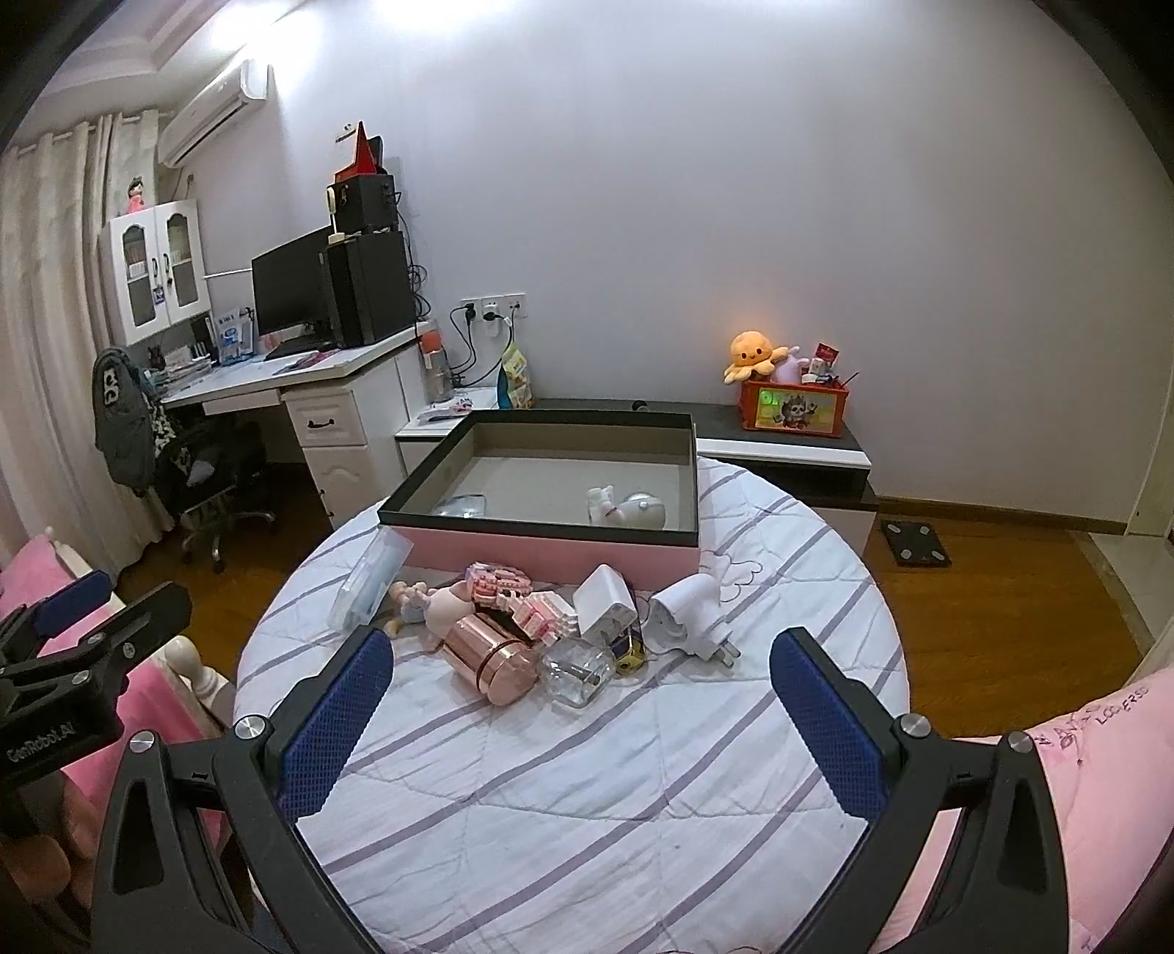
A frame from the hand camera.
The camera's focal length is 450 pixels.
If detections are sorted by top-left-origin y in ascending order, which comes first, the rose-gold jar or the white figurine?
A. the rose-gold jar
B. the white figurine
B.
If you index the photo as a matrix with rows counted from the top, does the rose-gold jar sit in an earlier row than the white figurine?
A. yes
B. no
B.
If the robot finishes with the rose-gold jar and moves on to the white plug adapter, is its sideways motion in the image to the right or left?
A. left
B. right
B.
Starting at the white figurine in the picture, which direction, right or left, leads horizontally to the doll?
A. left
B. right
A.
